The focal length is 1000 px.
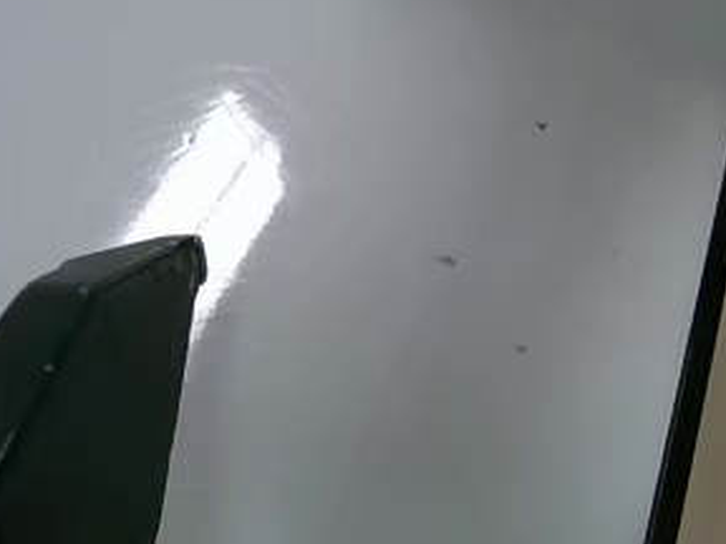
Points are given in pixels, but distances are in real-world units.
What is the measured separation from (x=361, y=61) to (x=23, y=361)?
3.64 inches

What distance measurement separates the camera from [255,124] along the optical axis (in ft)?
0.470

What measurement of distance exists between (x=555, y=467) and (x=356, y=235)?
0.042 m

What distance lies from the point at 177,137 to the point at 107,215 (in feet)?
0.050

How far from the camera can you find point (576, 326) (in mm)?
144

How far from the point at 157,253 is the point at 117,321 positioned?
15 mm

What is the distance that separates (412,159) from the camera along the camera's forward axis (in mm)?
149

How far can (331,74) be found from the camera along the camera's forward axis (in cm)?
15.1

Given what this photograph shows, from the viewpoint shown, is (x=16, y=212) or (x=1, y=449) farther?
(x=16, y=212)

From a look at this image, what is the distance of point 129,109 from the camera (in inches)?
5.46

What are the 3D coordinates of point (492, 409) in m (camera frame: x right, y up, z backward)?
(0.018, -0.018, -0.135)

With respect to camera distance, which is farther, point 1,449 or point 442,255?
point 442,255

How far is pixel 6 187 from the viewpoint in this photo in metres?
0.129

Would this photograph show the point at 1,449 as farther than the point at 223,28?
No

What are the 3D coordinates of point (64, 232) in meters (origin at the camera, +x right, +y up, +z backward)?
(-0.037, 0.005, -0.129)

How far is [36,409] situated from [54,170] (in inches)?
2.73

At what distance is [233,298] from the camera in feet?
0.431

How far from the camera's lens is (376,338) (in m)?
0.135

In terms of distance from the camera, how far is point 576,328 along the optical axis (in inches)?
5.64

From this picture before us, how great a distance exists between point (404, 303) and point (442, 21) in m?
0.052

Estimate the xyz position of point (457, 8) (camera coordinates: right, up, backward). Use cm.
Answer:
(1.6, 4.4, -16.4)
